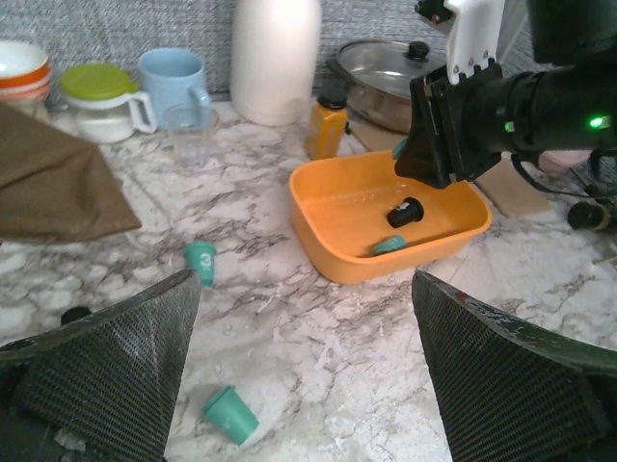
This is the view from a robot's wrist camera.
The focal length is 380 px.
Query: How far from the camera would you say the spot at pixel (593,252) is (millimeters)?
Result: 558 mm, roughly.
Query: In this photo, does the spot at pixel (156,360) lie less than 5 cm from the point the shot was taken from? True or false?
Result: false
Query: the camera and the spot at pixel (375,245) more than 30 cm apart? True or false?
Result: true
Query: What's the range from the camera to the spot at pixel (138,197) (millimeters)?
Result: Approximately 476 mm.
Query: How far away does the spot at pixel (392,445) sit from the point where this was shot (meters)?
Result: Roughly 0.338 m from the viewpoint.
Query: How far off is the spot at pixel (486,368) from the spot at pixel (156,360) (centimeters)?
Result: roughly 8.9 cm
